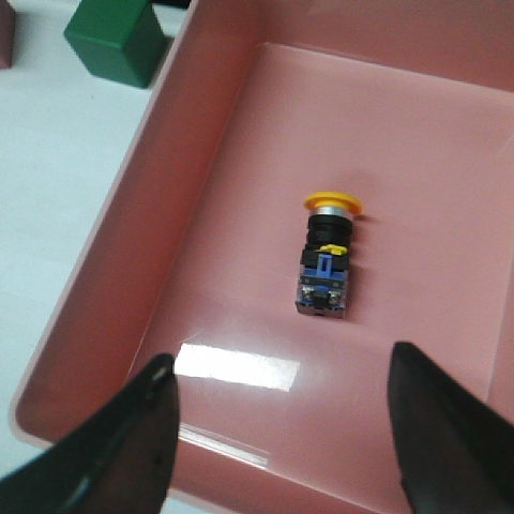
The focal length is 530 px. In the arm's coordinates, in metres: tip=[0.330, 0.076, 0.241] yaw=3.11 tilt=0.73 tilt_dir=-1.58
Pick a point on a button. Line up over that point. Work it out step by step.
Button: at (326, 258)
Spot straight below the gripper: (301, 426)
Gap right in the picture ~ 0.019 m
Gap up in the picture ~ 0.094 m
Picture right, in the arm's axes = (cos(yaw), sin(yaw)) = (cos(3.11), sin(3.11)) = (-1.000, 0.032)
Picture up, in the arm's axes = (-sin(yaw), cos(yaw)) = (-0.032, -1.000)
Move = gap right * picture right + gap up * picture up = 0.019 * (-1.000, 0.032) + 0.094 * (-0.032, -1.000) = (-0.022, -0.093) m
New position = tip + move = (0.330, 0.076) + (-0.022, -0.093) = (0.308, -0.017) m
Distance to move = sqrt((-0.022)**2 + (-0.093)**2) = 0.096 m
Lined up before moving (within 0.02 m)? 0.096 >= 0.02, so no
